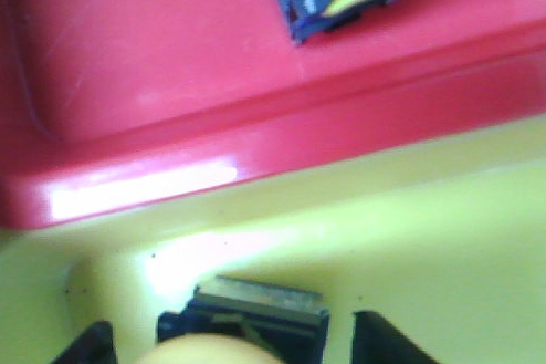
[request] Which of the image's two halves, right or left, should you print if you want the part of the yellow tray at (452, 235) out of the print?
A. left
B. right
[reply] A. left
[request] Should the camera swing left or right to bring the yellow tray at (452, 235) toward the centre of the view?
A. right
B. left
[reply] A. right
